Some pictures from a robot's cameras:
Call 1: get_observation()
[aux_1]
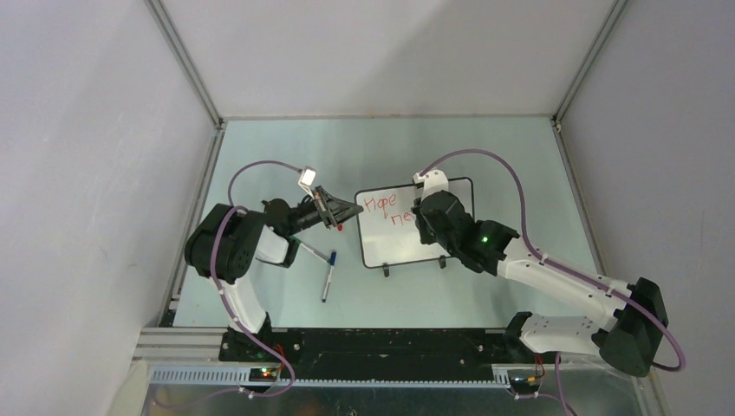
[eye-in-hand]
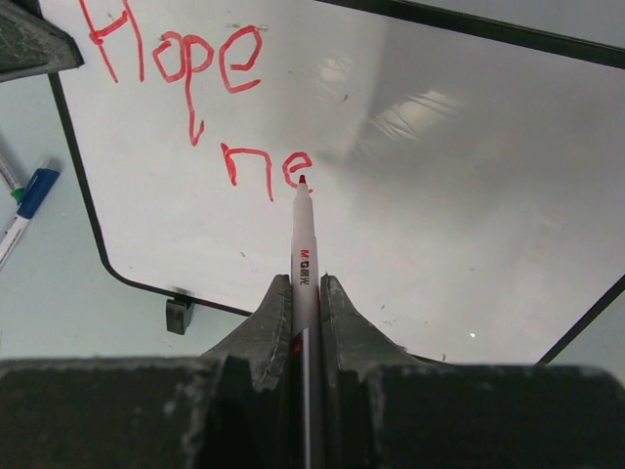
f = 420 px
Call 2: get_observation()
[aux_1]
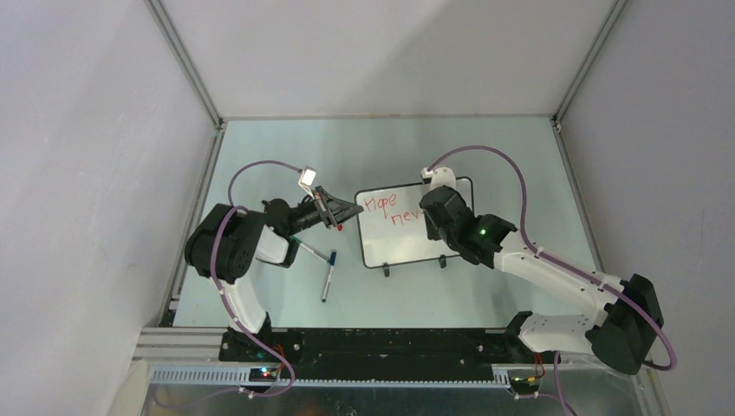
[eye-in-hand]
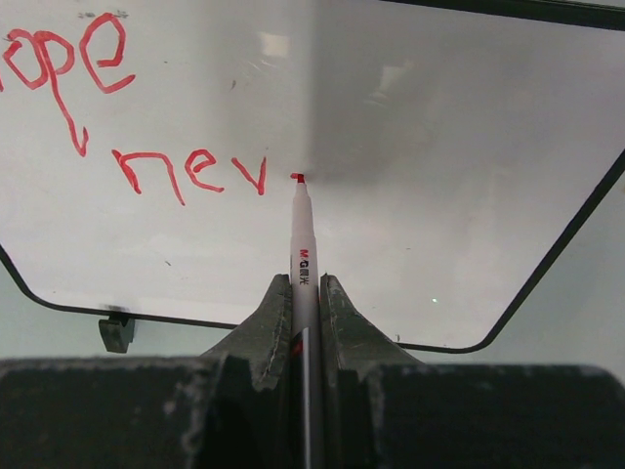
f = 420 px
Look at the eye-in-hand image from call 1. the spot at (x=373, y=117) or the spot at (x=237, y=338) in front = spot at (x=237, y=338)
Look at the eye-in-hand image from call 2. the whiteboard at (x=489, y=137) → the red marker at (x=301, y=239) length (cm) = 8.5
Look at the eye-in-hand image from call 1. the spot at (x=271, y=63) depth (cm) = 17.7
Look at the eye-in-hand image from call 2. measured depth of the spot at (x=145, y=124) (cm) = 17.4
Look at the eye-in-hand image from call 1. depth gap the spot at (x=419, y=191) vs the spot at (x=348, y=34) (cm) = 4.0
